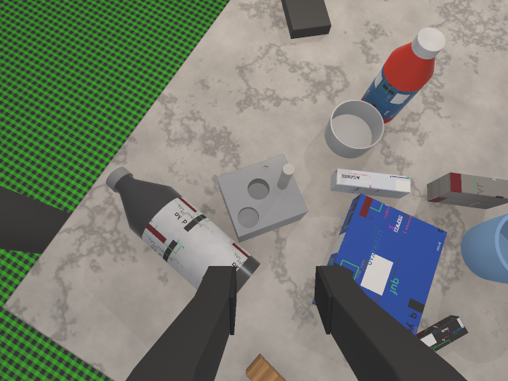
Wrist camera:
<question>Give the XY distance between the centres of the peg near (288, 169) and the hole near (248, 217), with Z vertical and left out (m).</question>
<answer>0.056 meters</answer>
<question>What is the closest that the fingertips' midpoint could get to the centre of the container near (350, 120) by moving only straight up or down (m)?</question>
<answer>0.242 meters</answer>
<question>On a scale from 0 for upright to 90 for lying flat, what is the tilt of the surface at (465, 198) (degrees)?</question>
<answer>0°</answer>
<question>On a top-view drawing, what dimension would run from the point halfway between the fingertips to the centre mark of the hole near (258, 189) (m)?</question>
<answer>0.104 meters</answer>
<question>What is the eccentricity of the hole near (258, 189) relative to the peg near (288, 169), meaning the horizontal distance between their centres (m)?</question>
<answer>0.029 meters</answer>
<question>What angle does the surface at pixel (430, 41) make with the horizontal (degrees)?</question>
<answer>0°</answer>
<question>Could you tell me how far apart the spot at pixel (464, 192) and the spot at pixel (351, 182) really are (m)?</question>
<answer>0.133 meters</answer>
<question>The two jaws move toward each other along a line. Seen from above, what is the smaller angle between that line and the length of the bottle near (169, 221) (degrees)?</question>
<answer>40°</answer>
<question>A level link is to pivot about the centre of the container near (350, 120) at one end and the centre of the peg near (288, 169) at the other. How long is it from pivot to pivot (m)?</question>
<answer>0.137 meters</answer>
